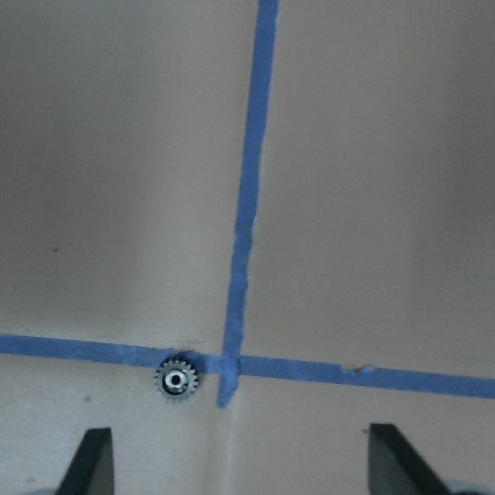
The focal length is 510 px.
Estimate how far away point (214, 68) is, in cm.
24.9
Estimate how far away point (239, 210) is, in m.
0.251
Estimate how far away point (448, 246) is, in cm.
24.8
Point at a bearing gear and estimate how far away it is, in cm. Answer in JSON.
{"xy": [174, 375], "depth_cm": 25.4}
